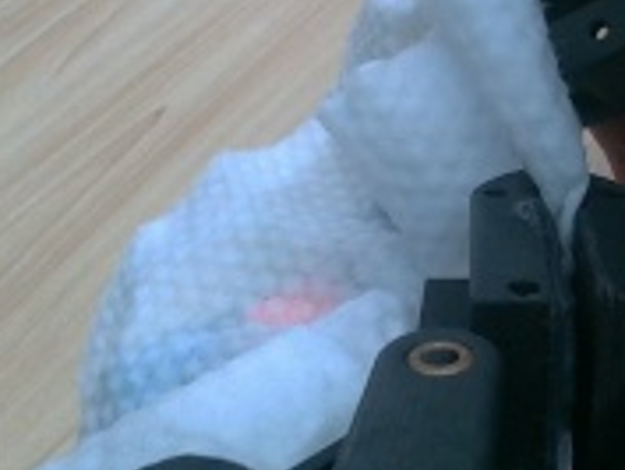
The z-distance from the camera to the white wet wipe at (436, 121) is 4.2 inches.
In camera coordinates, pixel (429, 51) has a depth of 4.1 inches.
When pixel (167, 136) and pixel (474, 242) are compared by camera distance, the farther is pixel (167, 136).
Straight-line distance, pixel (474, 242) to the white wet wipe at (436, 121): 1.0 inches.
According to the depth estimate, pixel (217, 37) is 11.8 inches from the camera.
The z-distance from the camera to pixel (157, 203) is 10.2 inches.
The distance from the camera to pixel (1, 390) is 9.1 inches.
